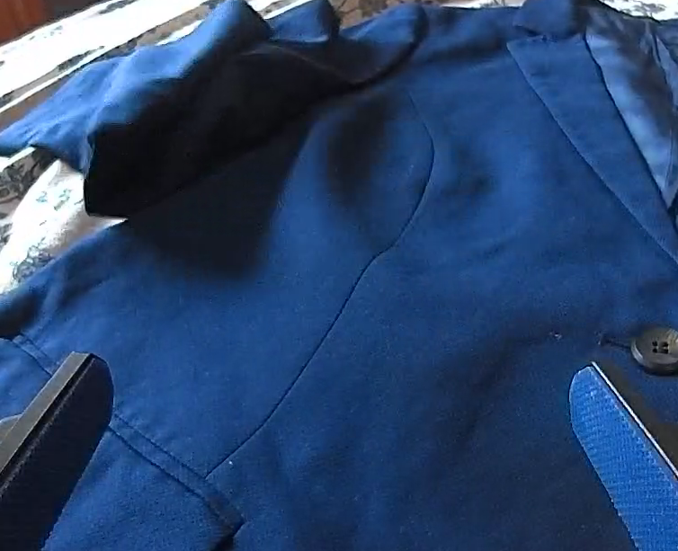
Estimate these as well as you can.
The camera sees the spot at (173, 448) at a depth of 153 mm.
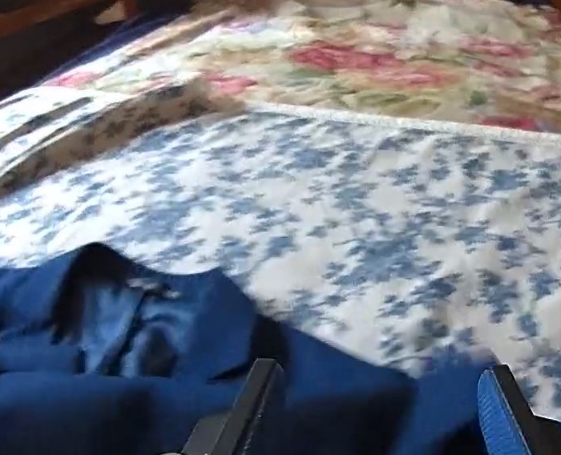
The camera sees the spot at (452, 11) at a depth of 1283 mm.
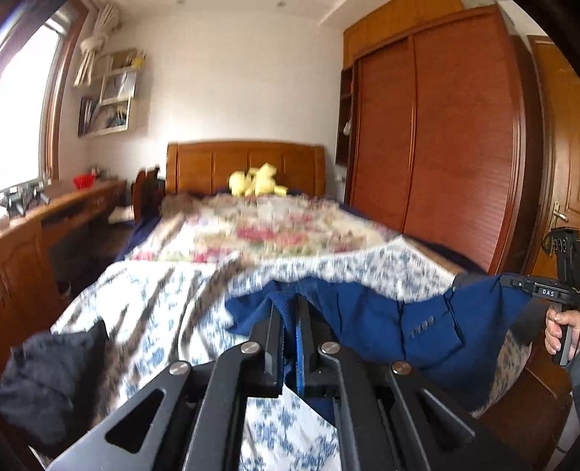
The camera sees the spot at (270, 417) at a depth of 291 mm.
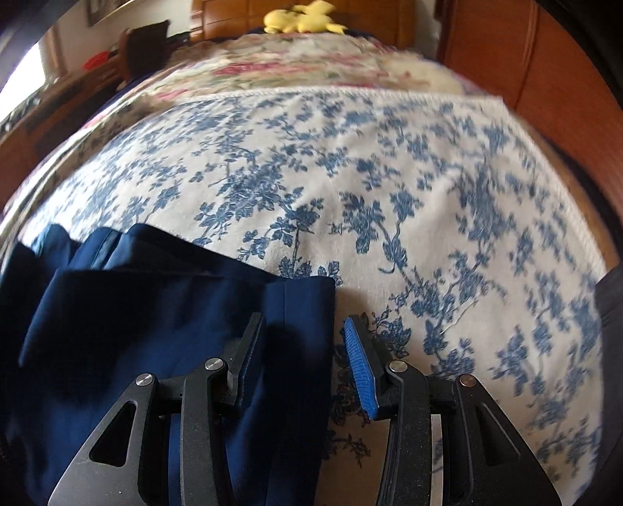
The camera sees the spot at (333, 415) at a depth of 108 mm.
